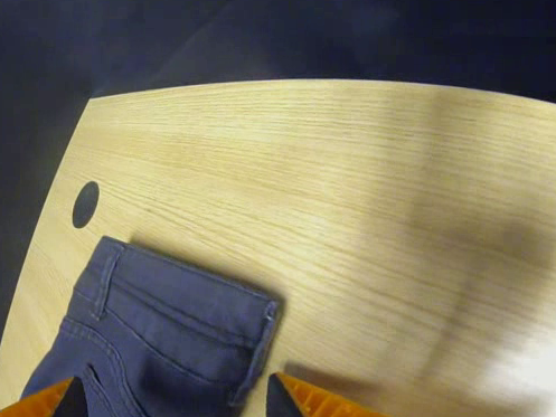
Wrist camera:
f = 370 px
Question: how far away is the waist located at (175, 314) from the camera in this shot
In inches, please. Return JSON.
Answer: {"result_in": 7.1}

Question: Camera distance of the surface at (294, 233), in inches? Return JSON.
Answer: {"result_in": 7.1}

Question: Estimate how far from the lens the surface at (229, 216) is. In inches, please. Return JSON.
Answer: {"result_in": 8.1}

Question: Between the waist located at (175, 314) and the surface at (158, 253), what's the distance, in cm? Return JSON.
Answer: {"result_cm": 6.5}

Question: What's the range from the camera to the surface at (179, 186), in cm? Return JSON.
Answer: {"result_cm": 24.2}

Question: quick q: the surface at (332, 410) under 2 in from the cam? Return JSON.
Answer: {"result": false}

